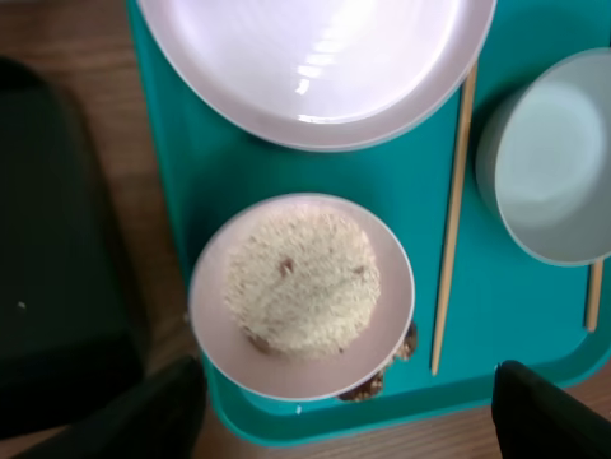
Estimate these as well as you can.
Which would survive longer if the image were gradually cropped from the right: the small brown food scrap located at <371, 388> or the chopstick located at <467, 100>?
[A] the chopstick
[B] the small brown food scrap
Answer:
[B] the small brown food scrap
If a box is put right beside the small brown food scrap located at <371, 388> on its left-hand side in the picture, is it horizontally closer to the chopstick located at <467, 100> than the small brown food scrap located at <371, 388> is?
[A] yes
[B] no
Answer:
[B] no
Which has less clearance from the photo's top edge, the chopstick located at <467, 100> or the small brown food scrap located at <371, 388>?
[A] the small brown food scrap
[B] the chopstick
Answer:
[B] the chopstick
